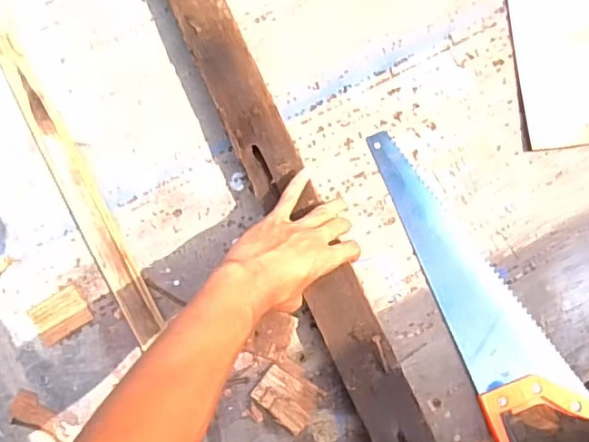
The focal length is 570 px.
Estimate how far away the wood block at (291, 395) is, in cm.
60.5
